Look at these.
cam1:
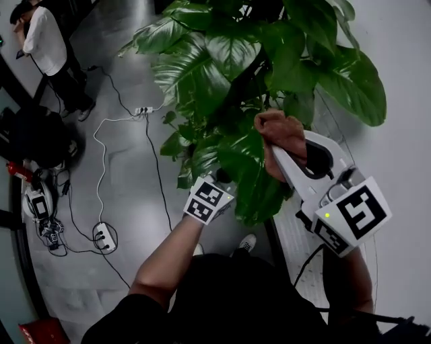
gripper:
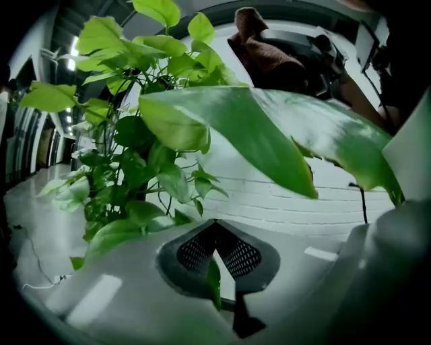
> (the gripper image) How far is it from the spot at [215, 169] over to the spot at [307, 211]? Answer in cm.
About 50.4 cm.
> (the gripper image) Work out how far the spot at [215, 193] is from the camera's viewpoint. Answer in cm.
It's 52.4 cm away.
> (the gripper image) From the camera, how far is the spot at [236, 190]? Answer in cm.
Somewhere near 49.0 cm.
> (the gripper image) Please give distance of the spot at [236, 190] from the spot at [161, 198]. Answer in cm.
It comes to 48.5 cm.
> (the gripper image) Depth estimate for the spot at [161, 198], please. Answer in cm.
Somewhere near 61.5 cm.
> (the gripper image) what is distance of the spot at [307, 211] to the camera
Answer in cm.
Estimated at 36.6 cm.
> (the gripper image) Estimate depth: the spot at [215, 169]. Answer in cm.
Its depth is about 53.5 cm.
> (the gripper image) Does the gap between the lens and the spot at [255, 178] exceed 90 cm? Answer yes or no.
No
